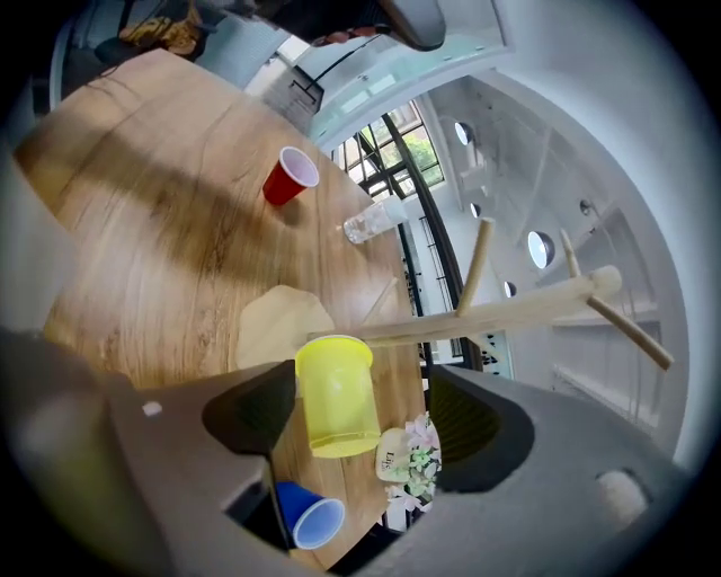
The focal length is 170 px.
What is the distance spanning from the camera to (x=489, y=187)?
138.12 inches

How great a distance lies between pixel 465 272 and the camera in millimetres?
5698

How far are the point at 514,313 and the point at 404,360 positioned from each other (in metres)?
0.477

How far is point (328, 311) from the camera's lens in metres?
0.297

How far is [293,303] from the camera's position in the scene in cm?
23.1

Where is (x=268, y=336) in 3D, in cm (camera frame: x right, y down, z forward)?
(-11.4, 6.8, 18.9)

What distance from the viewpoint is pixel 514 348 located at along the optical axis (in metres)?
4.332

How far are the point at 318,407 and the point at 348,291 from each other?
0.906ft

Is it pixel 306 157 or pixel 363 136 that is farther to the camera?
pixel 363 136

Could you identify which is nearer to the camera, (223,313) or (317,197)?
(223,313)

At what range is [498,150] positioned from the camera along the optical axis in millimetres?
2947

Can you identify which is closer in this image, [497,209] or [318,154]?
[318,154]

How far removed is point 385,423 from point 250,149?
643 millimetres

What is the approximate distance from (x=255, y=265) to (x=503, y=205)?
692.5 centimetres

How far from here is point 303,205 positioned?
0.313 metres

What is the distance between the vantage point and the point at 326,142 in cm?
140.5

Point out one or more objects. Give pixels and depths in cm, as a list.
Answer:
- yellow cup (335, 394): 9.9 cm
- red cup (290, 176): 19.9 cm
- mug tree (508, 316): 8.9 cm

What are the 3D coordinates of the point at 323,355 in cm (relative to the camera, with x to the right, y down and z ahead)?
(-2.8, 5.7, 12.1)
